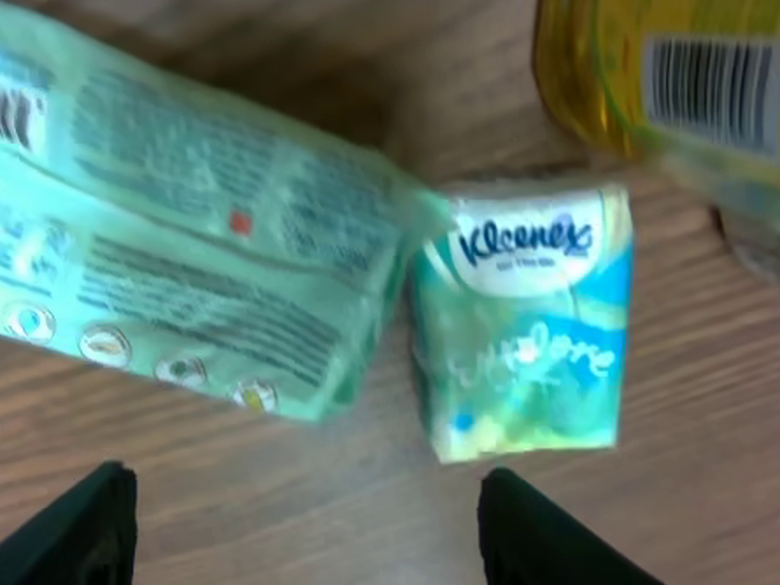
**Of the green wipes pack located at 153,239 and the Kleenex pack located at 530,317, how many sit further right in the photo than the Kleenex pack located at 530,317: one or none?**
none

**If a spotlight sweeping sideways lit the Kleenex pack located at 530,317 first and then the green wipes pack located at 153,239, which way was it moving, right or left?**
left

